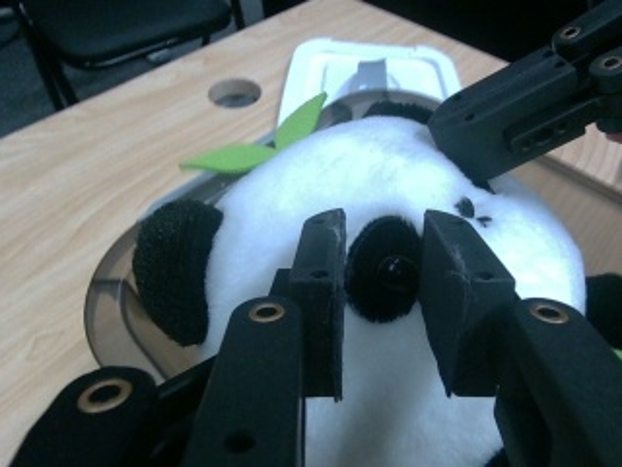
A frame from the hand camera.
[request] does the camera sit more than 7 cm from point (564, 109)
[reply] Yes
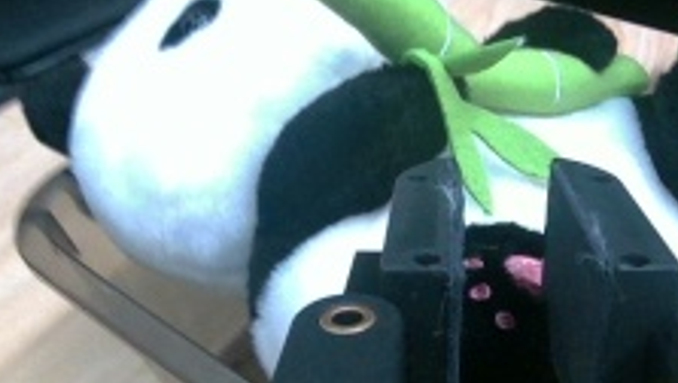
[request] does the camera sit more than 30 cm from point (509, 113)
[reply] No
